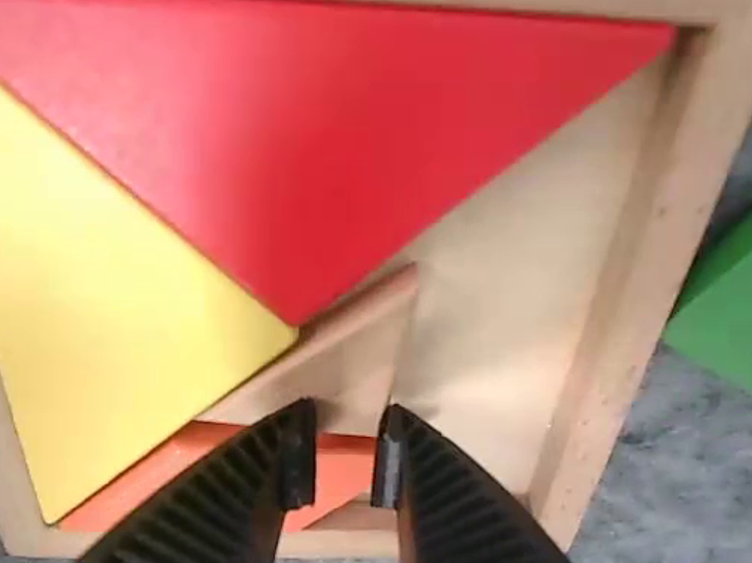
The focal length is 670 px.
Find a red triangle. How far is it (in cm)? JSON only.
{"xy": [297, 135], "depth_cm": 9.3}
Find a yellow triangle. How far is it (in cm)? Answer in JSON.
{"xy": [119, 333], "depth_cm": 11.3}
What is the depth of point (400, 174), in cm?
9.7
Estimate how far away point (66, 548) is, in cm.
14.6
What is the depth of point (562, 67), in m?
0.089
